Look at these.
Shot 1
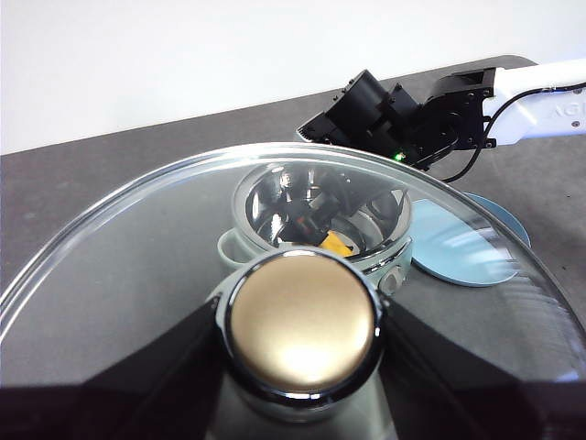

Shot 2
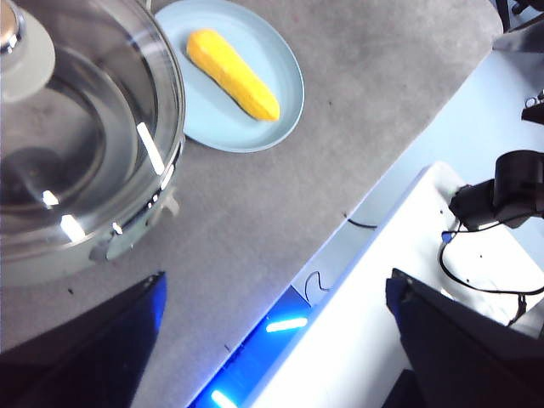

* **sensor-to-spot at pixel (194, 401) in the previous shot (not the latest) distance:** 10cm
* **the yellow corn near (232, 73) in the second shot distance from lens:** 44cm
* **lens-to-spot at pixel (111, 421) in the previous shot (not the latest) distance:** 6cm
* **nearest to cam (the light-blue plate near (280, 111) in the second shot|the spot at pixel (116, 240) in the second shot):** The spot at pixel (116, 240) in the second shot
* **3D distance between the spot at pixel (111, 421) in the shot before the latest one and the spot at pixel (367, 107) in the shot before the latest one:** 42cm
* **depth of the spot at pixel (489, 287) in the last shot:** 56cm
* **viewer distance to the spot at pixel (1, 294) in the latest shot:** 33cm
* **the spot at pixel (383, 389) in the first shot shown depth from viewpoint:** 12cm
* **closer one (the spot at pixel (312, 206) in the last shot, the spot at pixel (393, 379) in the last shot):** The spot at pixel (393, 379) in the last shot
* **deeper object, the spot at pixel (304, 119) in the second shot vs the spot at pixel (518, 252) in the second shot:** The spot at pixel (518, 252) in the second shot
